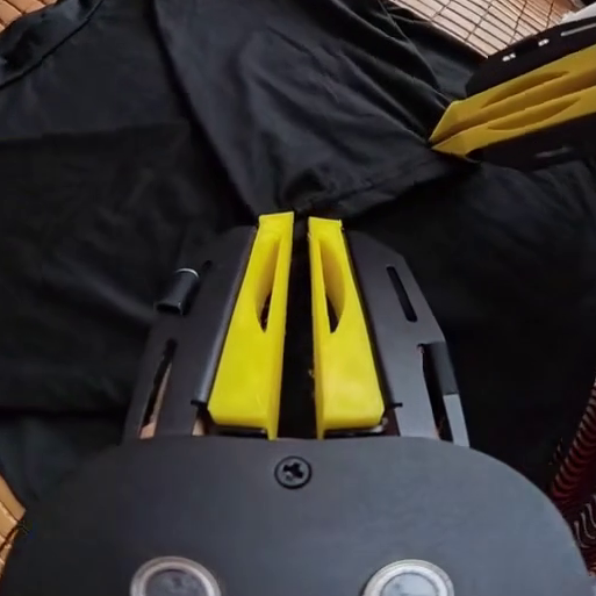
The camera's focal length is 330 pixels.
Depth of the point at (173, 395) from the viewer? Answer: It's roughly 6.9 cm from the lens.
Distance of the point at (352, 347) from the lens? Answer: Its depth is about 7.9 cm.
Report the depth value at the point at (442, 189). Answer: Roughly 20.2 cm.
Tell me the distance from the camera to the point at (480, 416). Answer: The camera is 18.2 cm from the point at (480, 416).
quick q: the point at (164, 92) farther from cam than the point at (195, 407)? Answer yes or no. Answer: yes
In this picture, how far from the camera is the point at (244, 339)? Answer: It's about 8.1 cm away.
